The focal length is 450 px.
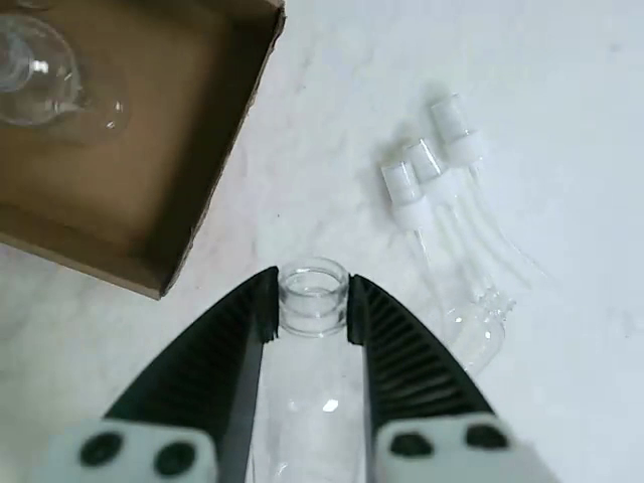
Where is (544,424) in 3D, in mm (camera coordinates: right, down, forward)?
(153, 130, 326)

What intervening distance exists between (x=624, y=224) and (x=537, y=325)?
0.312 ft

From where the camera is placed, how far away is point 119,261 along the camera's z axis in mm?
241

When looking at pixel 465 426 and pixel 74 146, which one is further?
pixel 74 146

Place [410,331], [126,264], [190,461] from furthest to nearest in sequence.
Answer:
1. [126,264]
2. [410,331]
3. [190,461]

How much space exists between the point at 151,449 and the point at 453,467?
48 mm

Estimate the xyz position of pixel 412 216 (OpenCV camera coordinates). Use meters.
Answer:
(0.051, -0.016, 0.284)

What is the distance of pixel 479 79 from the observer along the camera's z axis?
291 mm

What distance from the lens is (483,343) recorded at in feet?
1.018

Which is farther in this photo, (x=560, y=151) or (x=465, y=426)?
(x=560, y=151)

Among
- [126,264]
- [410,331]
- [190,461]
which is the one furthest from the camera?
[126,264]

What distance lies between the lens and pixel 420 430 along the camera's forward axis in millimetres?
79

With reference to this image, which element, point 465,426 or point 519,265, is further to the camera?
point 519,265

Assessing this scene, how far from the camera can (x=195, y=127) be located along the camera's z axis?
0.259 meters

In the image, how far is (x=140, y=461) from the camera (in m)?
0.071

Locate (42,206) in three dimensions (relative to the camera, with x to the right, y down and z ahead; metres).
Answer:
(-0.156, -0.019, 0.248)

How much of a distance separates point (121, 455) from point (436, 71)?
10.80 inches

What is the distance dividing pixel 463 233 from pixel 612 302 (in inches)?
5.05

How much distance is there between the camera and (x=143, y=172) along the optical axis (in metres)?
0.256

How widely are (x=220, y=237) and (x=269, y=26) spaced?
120mm

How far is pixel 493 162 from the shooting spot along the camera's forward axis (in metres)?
0.298

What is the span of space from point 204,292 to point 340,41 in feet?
0.561

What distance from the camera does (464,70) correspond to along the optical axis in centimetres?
28.9
